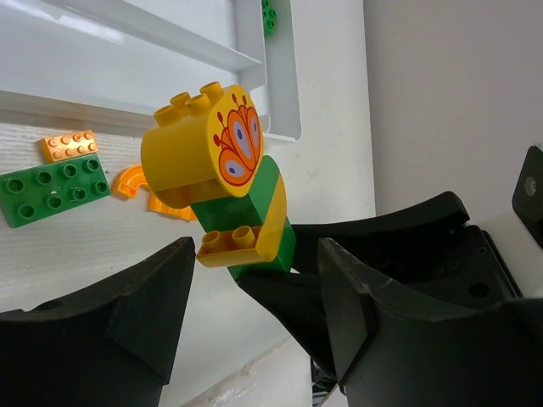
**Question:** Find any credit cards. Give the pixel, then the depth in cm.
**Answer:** This photo doesn't show any credit cards.

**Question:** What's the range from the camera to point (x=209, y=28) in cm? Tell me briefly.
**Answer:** In this image, the depth of point (x=209, y=28) is roughly 33.8 cm.

